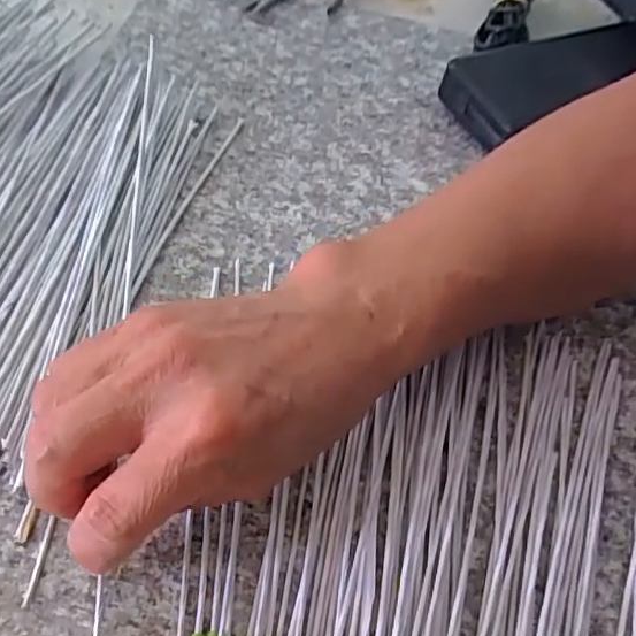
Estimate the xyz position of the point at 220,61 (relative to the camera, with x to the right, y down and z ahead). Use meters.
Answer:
(-0.066, -0.152, 0.456)

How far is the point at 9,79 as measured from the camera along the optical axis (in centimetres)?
38.3

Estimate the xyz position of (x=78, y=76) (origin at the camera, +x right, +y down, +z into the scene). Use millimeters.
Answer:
(-139, -130, 399)

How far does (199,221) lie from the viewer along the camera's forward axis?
1.185 feet

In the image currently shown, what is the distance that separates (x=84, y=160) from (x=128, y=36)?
138 mm

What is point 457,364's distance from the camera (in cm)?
30.4

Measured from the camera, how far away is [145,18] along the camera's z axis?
1.548 ft

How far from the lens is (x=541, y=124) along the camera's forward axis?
0.32 m

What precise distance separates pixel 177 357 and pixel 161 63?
300mm

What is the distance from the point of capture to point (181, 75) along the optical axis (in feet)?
1.44

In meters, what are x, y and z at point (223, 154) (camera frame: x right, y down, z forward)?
(-0.057, -0.086, 0.399)

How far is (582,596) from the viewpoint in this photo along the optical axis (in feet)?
0.85

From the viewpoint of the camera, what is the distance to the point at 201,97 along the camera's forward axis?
0.43m

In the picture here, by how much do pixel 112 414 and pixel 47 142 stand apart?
0.22 metres

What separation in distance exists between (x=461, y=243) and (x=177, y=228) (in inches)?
6.07

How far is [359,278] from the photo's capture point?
0.845 feet
